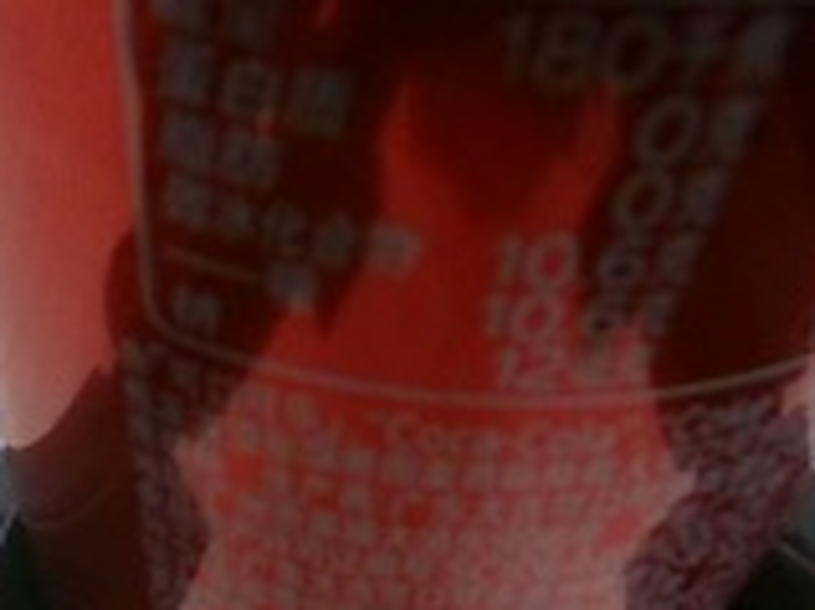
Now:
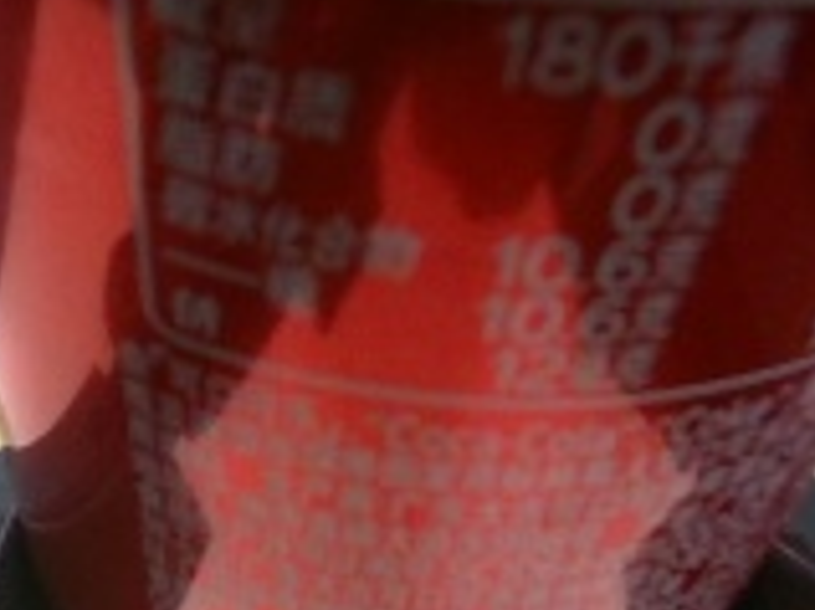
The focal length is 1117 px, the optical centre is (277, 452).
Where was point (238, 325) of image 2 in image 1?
on the gripper
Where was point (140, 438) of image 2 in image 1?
on the gripper
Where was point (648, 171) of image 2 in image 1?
on the gripper
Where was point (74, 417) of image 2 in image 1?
on the gripper
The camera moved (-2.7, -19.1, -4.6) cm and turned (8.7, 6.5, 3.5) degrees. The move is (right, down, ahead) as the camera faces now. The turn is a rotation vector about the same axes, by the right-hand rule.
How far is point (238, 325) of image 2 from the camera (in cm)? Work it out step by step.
Same point in image 1: it moves with the camera, so can't triangulate
Estimated depth ≈ 5.0 cm
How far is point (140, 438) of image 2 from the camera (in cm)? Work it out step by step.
Same point in image 1: it moves with the camera, so can't triangulate
Estimated depth ≈ 5.8 cm
